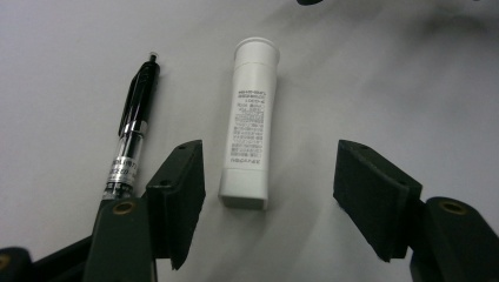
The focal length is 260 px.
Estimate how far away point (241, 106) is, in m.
0.121
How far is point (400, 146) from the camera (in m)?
0.136
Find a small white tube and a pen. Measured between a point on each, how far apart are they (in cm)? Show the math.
Small white tube: at (243, 194), depth ≈ 10.1 cm
Pen: at (118, 190), depth ≈ 11.4 cm
Difference across the image ≈ 5.6 cm
Depth difference = 11.4 − 10.1 = 1.3 cm
Distance = √(difference across the image² + depth difference²) = √(5.6² + 1.3²) = 5.7 cm
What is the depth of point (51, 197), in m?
0.122
